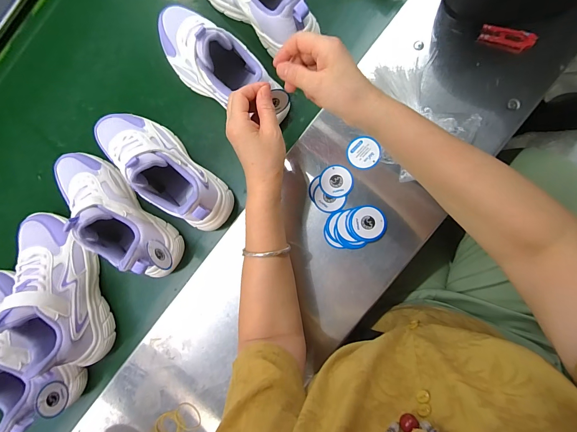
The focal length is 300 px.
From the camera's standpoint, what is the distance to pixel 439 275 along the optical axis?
56.9cm

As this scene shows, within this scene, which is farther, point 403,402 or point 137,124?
point 137,124

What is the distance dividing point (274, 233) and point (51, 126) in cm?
48.1

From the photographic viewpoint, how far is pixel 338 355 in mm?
346

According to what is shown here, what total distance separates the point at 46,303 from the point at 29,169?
0.862 ft

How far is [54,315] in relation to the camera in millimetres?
429

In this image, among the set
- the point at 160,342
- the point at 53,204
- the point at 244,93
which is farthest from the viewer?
the point at 53,204

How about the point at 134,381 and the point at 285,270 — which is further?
the point at 134,381

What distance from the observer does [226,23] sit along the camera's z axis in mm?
515

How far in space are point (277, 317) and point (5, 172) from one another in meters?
0.568

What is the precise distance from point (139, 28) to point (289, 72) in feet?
1.228

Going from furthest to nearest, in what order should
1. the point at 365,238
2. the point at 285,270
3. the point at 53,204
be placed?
the point at 53,204, the point at 365,238, the point at 285,270

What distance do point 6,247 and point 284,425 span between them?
60.0 centimetres

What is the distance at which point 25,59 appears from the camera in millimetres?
543

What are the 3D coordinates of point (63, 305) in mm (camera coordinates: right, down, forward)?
(-338, 134, 448)

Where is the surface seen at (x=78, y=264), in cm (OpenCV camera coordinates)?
(-34.5, 7.9, 49.0)

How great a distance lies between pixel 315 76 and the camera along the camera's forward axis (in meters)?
0.304

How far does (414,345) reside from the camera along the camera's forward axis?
34.9 centimetres

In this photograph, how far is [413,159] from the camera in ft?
1.012

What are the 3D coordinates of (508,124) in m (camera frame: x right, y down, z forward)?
(0.302, -0.125, 0.409)

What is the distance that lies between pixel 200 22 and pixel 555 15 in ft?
1.559

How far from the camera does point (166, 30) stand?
0.469 meters

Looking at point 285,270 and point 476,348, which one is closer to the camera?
point 476,348
